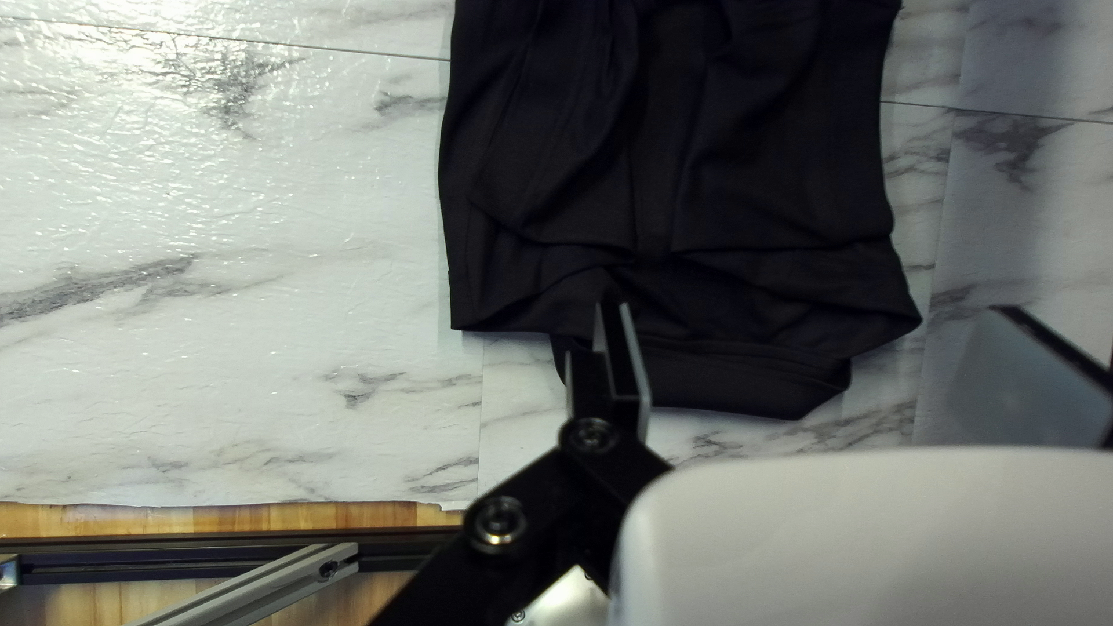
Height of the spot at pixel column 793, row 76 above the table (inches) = 1
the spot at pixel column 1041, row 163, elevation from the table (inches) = 0
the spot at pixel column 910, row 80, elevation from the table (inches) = 0
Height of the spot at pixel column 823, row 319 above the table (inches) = 1
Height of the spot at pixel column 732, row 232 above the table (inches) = 1
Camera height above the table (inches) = 15
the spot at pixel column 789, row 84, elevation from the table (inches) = 1
